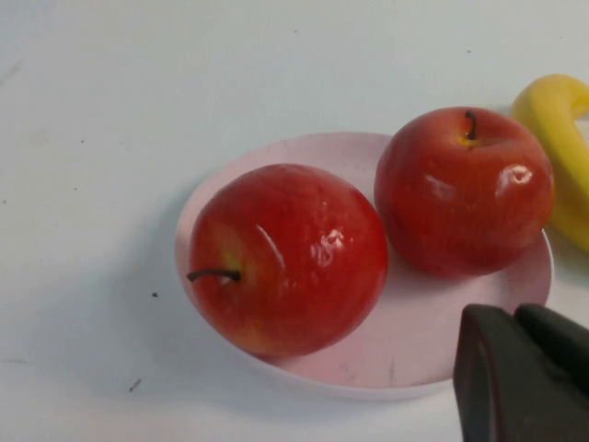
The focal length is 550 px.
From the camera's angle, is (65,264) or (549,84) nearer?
(65,264)

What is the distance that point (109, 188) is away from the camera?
0.340 metres

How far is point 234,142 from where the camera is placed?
1.227ft

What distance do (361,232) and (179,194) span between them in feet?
0.525

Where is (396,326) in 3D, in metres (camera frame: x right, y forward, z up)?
(0.049, 0.261, -0.046)

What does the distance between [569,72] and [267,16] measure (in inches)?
10.46

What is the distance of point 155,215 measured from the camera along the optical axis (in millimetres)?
322

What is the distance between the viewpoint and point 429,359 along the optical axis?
0.813ft

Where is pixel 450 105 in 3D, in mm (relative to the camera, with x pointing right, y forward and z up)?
(116, 405, 89)

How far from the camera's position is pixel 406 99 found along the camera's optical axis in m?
0.411

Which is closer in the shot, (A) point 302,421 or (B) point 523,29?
(A) point 302,421

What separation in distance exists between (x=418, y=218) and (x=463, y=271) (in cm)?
3.3

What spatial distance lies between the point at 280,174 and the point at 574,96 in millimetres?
231

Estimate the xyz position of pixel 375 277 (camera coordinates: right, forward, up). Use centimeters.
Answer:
(3.2, 21.2, -1.9)

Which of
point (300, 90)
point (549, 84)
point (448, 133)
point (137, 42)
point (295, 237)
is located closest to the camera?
point (295, 237)

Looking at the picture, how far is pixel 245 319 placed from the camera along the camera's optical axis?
0.208 m

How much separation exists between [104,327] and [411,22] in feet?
1.290

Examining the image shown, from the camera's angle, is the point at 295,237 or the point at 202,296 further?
the point at 202,296

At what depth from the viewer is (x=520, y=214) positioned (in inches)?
9.26

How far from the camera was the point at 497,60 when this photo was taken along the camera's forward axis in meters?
0.455

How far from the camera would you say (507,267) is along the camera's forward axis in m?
0.284

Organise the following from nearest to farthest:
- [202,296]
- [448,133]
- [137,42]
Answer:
[202,296]
[448,133]
[137,42]

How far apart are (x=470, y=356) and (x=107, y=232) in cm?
25.5
